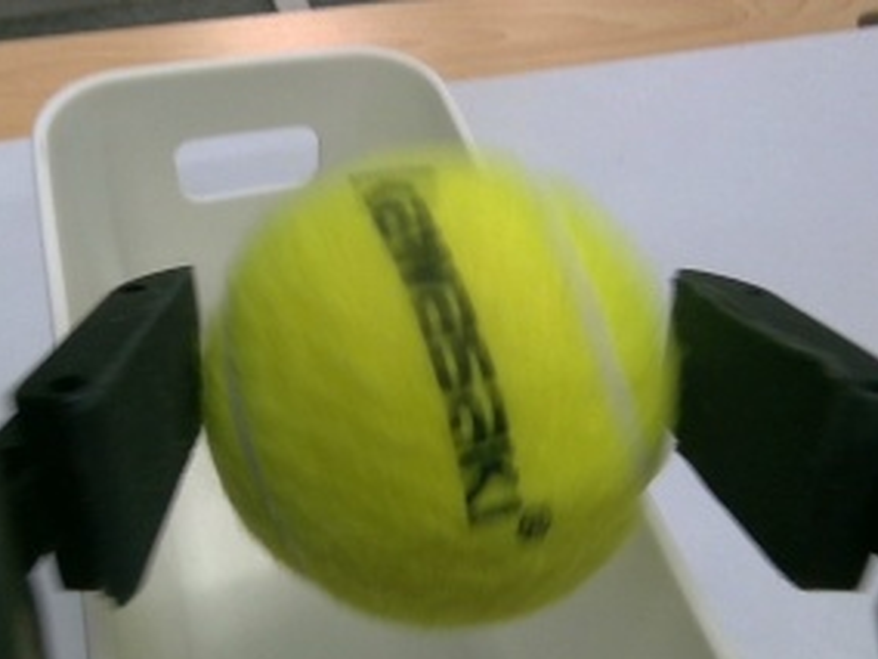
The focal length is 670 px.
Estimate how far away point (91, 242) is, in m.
0.174
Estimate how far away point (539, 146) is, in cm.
30.6
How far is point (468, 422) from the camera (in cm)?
6.1
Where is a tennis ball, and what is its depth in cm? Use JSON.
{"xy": [440, 375], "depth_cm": 6.1}
